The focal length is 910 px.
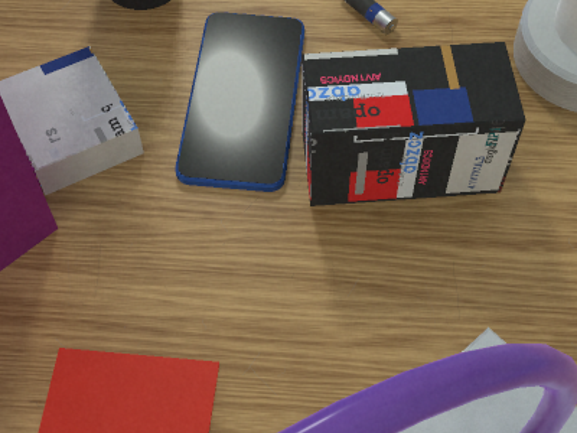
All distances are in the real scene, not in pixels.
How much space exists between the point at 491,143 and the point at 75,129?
26.6cm

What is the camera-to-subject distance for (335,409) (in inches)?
8.39

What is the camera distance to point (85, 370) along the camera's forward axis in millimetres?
540

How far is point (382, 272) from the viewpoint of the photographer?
576mm

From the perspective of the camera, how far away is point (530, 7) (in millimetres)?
649

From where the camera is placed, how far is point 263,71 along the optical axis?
25.74 inches

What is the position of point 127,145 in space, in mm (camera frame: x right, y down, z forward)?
(-107, -47, 610)

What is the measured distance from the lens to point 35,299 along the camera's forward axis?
56.8cm

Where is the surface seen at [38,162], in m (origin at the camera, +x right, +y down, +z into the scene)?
(-0.159, -0.034, 0.587)

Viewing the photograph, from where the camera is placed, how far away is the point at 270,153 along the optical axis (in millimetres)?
616

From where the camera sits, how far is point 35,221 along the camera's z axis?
573 millimetres
